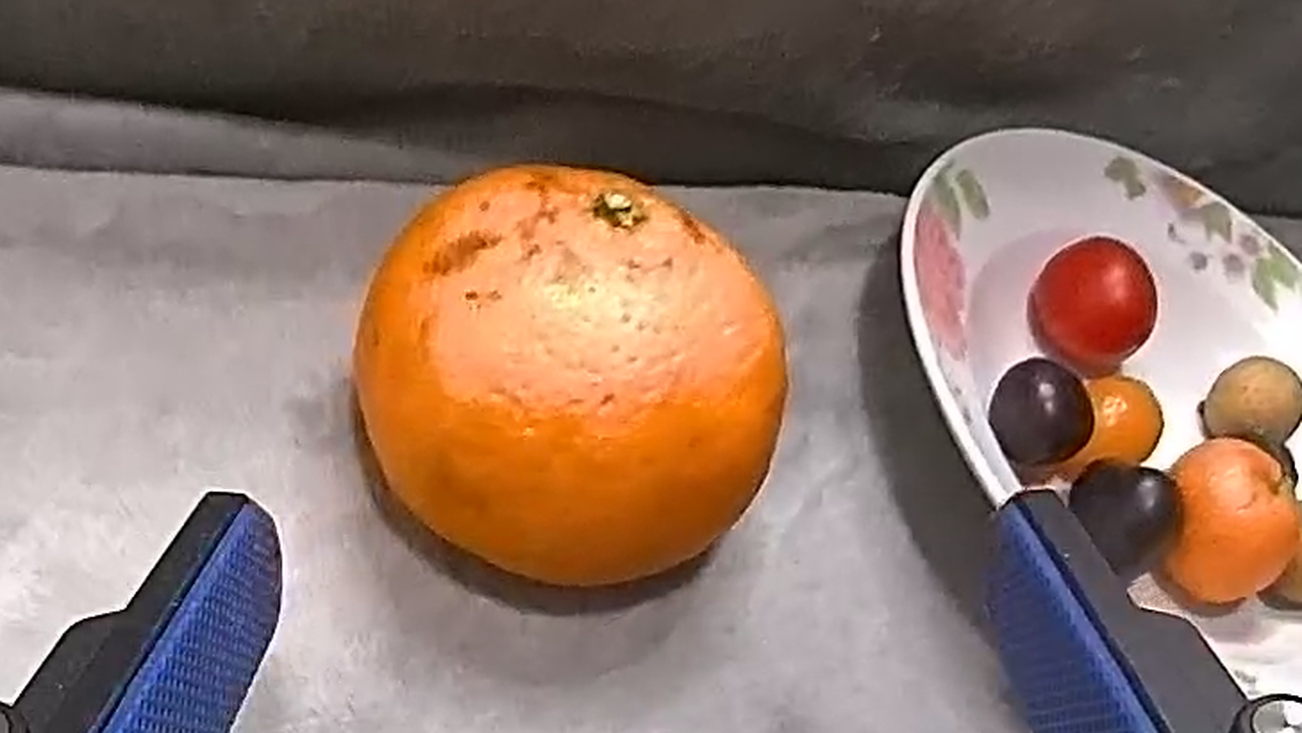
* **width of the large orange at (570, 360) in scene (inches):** 2.7
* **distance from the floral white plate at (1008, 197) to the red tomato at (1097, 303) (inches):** 1.5
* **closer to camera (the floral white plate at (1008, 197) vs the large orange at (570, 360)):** large orange
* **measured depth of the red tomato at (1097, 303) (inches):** 10.0
